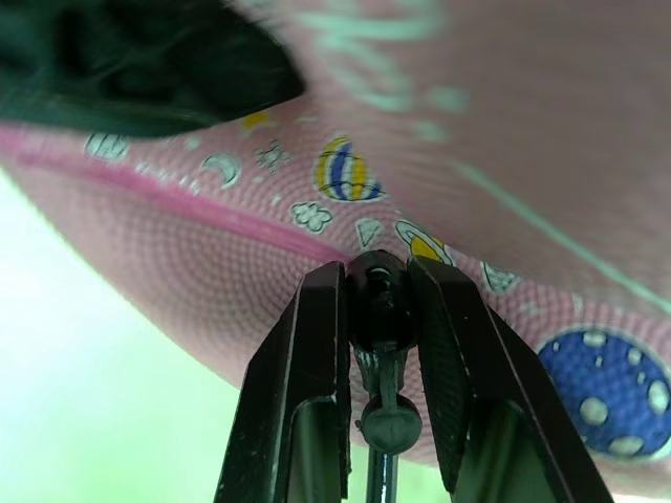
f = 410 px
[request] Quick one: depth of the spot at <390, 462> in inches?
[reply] 3.7
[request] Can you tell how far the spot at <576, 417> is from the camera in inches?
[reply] 3.3
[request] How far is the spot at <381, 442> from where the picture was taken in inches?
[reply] 3.5
